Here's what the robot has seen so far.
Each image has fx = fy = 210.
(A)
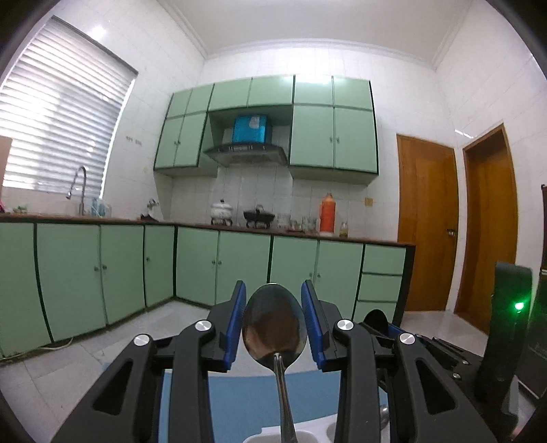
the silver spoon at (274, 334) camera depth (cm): 9
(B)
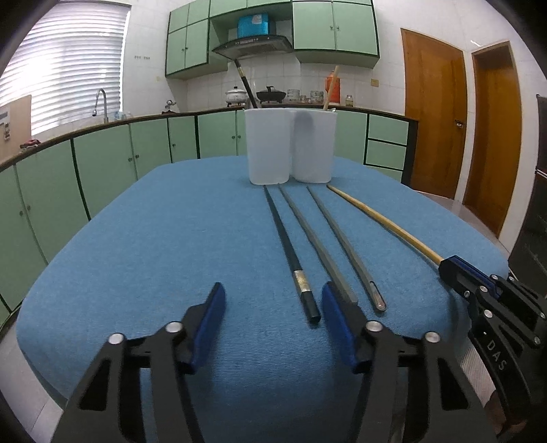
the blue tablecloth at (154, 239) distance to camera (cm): 19
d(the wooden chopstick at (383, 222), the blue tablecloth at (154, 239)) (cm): 25
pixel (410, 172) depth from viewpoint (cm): 154
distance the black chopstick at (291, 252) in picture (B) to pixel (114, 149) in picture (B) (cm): 154
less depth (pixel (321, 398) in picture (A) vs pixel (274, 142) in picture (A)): pixel (321, 398) in picture (A)
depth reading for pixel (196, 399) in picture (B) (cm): 7
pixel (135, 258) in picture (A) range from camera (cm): 135
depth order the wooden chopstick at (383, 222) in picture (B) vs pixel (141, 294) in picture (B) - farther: wooden chopstick at (383, 222) in picture (B)
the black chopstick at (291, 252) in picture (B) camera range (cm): 17
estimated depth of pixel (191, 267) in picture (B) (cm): 15
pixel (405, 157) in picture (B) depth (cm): 149
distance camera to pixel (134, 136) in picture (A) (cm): 166
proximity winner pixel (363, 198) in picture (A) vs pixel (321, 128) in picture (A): pixel (321, 128) in picture (A)
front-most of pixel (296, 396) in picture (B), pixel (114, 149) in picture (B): pixel (296, 396) in picture (B)
